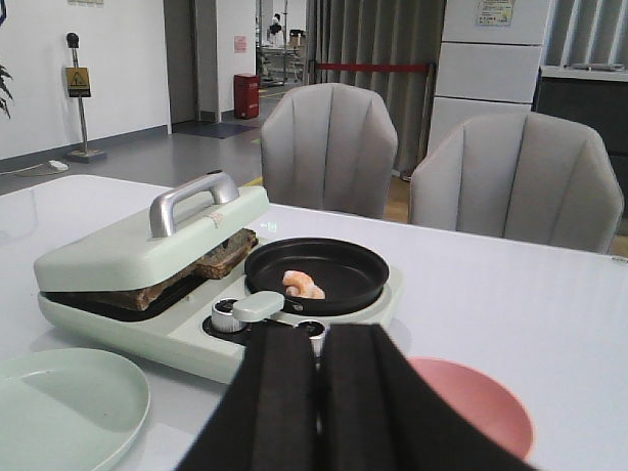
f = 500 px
Which of these two is further from the camera: the point at (24,227), the point at (302,317)?
Looks like the point at (24,227).
Which of these two is further from the camera: the point at (427,339), the point at (319,445)?
Looks like the point at (427,339).
Which of these two is further from the camera: the point at (87,404), the point at (340,417)?
Looks like the point at (87,404).
How far off is the point at (385,203) from whoever took this picture (cm)?
The camera is 178.5 centimetres from the point at (385,203).
Give me the direct distance from the point at (340,417) to the point at (87,404). (Unit: cm)
The distance is about 44.0 centimetres.
Give an estimate of the distance between the point at (302,317) and the point at (24,227). (Unit: cm)
Around 59.7 centimetres, point to point.
